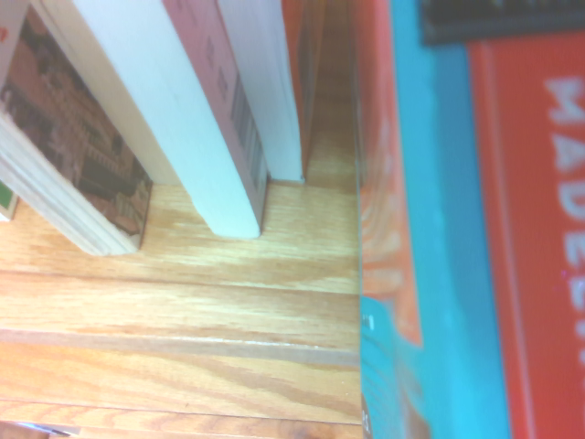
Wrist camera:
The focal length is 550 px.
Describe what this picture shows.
A blurry close-up of several books standing on a light wooden shelf, with a red and blue item with white lettering filling the right side.
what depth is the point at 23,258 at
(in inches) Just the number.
5.3
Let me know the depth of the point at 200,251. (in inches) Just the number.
5.4
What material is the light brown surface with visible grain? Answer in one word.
Wood
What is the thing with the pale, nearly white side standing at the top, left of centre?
A book
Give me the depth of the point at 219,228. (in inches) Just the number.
5.3
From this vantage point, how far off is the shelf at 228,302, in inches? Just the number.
5.2
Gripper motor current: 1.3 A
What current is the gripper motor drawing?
The gripper motor is drawing 1.3 A.
